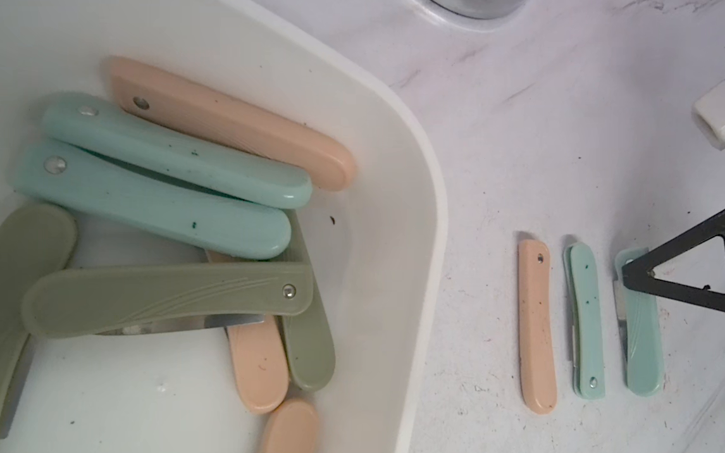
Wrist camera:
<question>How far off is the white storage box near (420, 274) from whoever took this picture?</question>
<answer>approx. 16 centimetres</answer>
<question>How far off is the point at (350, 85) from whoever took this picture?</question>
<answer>approx. 17 centimetres</answer>
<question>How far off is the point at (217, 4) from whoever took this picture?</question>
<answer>approx. 15 centimetres</answer>
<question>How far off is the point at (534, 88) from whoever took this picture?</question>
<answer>approx. 30 centimetres</answer>
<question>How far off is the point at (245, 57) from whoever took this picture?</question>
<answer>approx. 17 centimetres</answer>
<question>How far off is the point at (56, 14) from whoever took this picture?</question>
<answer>approx. 15 centimetres</answer>
